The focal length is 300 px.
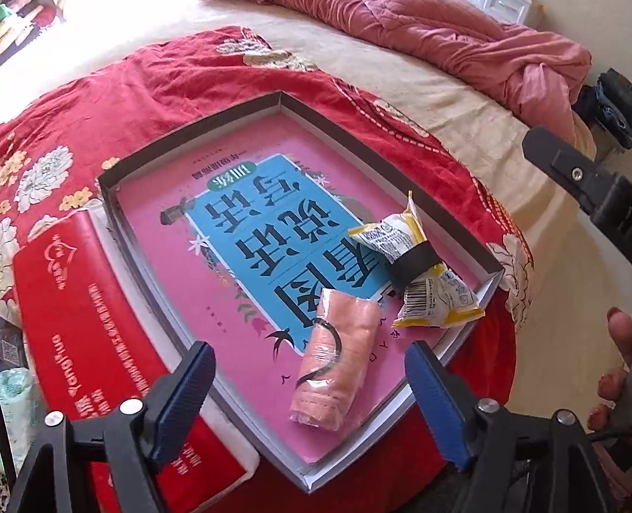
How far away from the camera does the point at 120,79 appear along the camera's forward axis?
0.36 m

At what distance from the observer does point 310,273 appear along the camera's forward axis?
0.23 m

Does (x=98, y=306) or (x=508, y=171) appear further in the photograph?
(x=508, y=171)

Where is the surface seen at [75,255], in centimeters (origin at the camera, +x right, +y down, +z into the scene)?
(-13.2, -0.2, 12.5)

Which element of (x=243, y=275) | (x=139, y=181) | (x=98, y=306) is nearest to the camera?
(x=98, y=306)

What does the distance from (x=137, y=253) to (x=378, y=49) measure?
0.60 m

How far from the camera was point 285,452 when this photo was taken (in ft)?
0.51

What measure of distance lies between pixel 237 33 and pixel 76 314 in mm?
602

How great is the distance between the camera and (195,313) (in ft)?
0.65

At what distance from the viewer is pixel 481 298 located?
0.21m

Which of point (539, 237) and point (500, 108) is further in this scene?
point (500, 108)

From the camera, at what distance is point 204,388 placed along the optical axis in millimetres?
96

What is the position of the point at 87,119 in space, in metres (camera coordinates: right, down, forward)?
(-0.337, -0.207, 0.309)

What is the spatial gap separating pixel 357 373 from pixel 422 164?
236 millimetres

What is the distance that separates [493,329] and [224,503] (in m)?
0.25

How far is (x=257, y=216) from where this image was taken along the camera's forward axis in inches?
9.72

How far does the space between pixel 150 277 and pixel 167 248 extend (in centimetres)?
2.9

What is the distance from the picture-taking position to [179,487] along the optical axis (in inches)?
3.20

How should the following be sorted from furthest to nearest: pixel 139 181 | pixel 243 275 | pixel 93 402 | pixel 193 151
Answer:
pixel 193 151 > pixel 139 181 > pixel 243 275 > pixel 93 402

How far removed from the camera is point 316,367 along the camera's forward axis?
0.17 m

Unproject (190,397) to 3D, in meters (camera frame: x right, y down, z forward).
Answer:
(-0.041, 0.046, 0.084)

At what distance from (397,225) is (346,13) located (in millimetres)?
626

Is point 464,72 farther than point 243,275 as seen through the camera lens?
Yes
